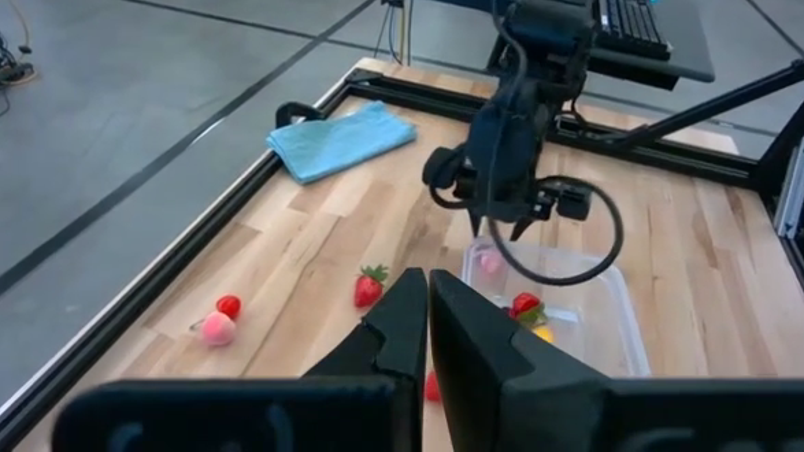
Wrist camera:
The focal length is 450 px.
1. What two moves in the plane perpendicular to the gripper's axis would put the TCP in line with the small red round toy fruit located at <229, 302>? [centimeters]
16.3 centimeters to the left / 17.3 centimeters down
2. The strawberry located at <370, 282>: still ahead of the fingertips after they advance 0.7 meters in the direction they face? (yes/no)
No
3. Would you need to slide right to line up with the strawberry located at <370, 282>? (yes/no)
No
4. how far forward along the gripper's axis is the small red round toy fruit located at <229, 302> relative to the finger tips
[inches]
Approx. 10.6 inches
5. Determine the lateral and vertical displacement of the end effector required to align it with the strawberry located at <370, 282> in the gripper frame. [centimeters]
2.9 centimeters to the left / 17.3 centimeters down
